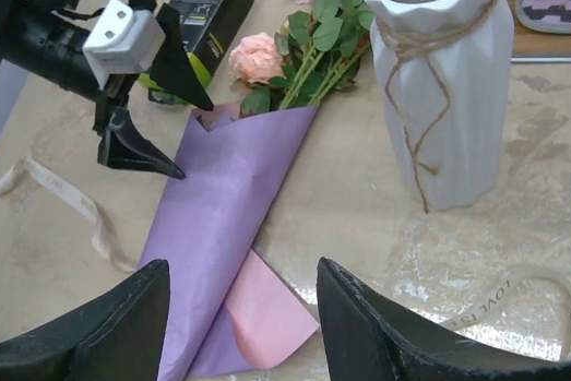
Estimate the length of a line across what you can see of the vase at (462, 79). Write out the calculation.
Physical span ≈ 8.0 cm
Opposite edges: (377, 79), (509, 79)
Span in pixels = 509 − 377 = 132 px
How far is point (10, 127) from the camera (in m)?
0.77
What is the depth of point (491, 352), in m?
0.07
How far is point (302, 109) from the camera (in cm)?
46.1
